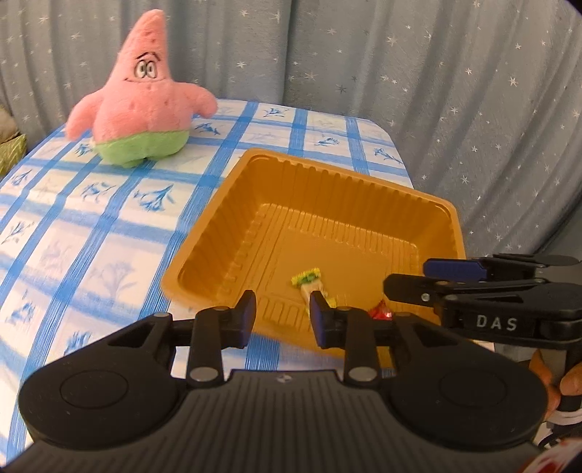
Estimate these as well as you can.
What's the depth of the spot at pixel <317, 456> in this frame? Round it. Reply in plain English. The depth is 4 cm.
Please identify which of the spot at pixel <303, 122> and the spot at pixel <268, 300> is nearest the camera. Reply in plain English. The closer one is the spot at pixel <268, 300>.
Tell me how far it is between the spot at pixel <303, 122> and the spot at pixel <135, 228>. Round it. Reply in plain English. Close to 41 cm.
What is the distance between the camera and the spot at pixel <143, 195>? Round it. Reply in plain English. Its depth is about 34 cm.
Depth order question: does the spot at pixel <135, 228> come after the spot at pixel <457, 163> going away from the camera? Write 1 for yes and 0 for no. 0
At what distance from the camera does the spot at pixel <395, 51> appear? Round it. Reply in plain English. Approximately 50 cm.
